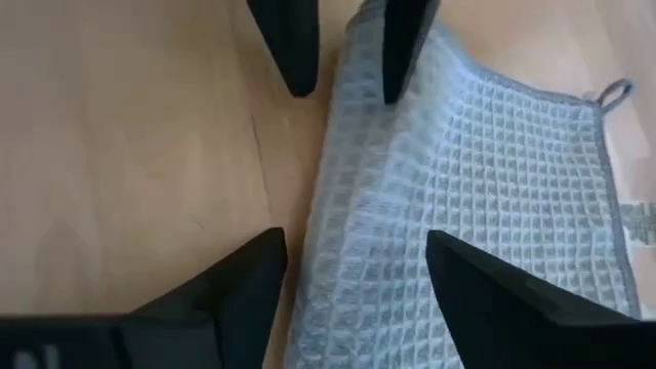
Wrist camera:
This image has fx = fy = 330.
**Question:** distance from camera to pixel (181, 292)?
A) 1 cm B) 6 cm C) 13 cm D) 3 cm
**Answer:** B) 6 cm

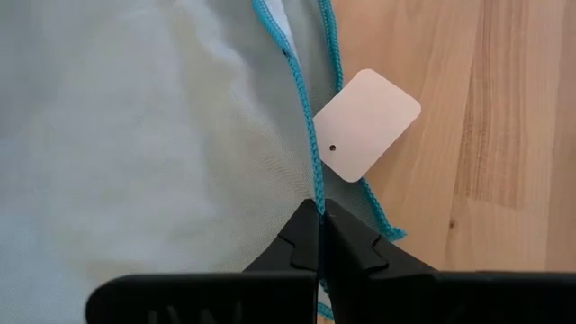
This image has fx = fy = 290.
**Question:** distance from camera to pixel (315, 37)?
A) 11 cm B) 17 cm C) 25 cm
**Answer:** B) 17 cm

